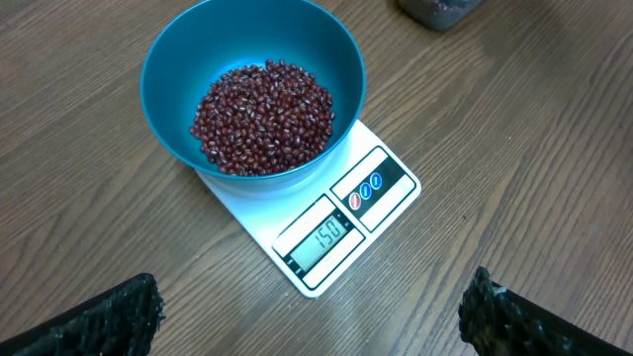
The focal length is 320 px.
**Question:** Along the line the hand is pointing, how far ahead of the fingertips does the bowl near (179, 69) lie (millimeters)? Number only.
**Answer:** 212

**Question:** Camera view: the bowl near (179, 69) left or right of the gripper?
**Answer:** left

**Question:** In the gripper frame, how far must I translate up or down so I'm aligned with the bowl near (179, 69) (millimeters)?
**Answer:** 36 up

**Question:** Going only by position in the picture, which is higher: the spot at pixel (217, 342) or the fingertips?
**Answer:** the fingertips

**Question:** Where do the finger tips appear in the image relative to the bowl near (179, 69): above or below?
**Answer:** below

